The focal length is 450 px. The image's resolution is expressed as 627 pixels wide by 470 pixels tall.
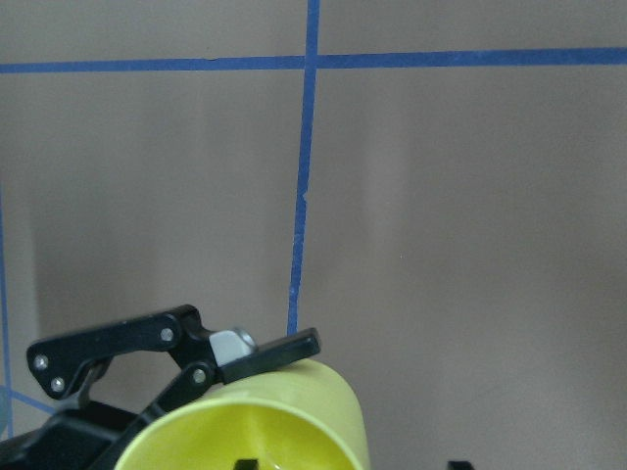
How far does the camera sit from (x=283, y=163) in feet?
1.229

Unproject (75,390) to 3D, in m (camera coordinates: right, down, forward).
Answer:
(-0.093, 0.061, 0.176)

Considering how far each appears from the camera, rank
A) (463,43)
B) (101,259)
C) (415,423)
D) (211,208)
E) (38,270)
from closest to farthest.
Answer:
(463,43), (415,423), (211,208), (101,259), (38,270)

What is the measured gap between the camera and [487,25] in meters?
0.298

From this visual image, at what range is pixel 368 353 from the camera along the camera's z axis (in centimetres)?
36.6

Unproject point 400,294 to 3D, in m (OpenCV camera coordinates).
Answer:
(0.067, 0.047, 0.348)

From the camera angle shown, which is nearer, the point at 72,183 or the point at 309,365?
the point at 309,365

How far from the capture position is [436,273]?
1.096 feet

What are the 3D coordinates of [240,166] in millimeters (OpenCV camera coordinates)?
(-64, -58, 393)

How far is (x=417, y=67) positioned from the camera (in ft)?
1.048

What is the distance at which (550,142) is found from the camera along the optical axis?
29.2 centimetres

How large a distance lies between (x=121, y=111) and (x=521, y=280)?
0.386 metres

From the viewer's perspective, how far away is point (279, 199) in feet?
1.250

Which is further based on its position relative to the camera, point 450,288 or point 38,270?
point 38,270

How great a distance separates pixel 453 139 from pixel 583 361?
174 millimetres

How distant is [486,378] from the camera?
1.081 ft

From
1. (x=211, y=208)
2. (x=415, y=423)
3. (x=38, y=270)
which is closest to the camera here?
(x=415, y=423)

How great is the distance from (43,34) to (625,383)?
1.978ft

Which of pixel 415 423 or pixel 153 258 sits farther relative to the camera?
pixel 153 258

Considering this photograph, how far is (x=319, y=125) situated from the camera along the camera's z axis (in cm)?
35.7

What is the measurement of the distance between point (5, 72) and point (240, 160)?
1.074 ft

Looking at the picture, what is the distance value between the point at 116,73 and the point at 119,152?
2.95 inches

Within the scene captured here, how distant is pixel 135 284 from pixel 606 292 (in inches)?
16.21
